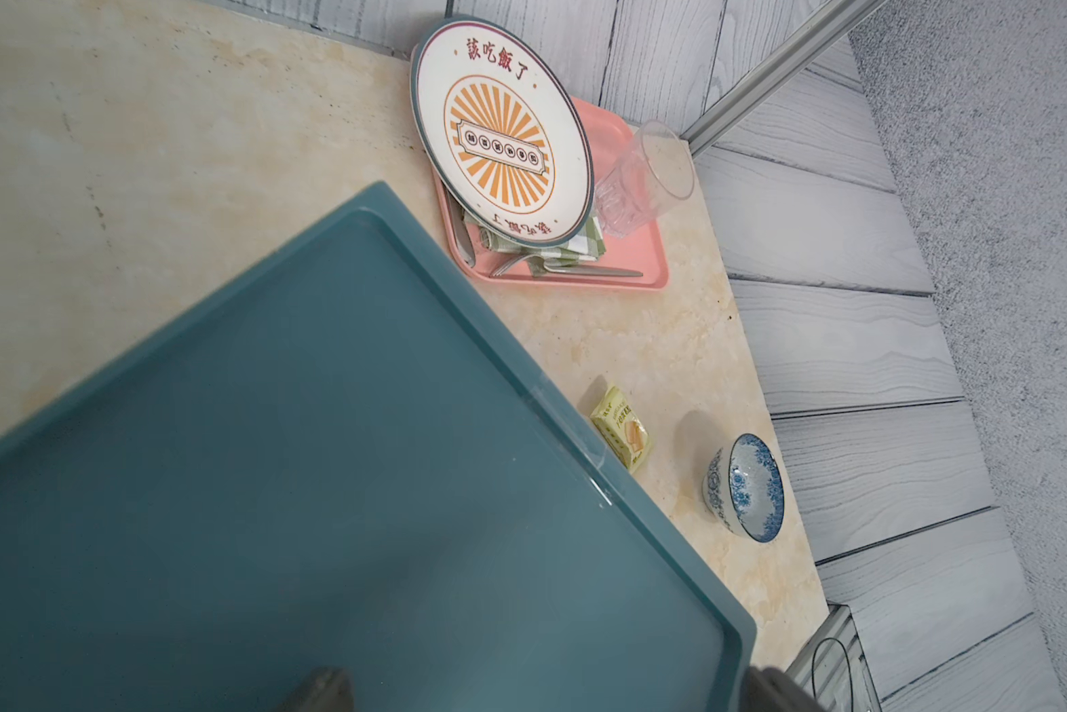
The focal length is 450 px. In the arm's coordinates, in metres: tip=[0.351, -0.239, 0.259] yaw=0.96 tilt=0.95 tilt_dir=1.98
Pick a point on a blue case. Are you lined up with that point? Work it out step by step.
Blue case: at (324, 481)
Going straight down, the gripper lands at: (473, 660)
Offset right in the image: about -0.040 m
Offset up in the image: about 0.038 m
Image right, in the arm's axes = (cos(yaw), sin(yaw)) = (cos(0.96), sin(0.96)) = (0.574, 0.819)
Image up, in the arm's axes = (-sin(yaw), cos(yaw)) = (-0.819, 0.574)
Move = offset right * image right + offset up * image up = -0.040 * (0.574, 0.819) + 0.038 * (-0.819, 0.574) = (-0.054, -0.011) m
Target = tip + move = (0.351, -0.239) + (-0.054, -0.011) = (0.297, -0.250) m
Distance to move = sqrt((-0.054)^2 + (-0.011)^2) = 0.055 m
Lined up (within 0.02 m)? 0.055 >= 0.02, so no
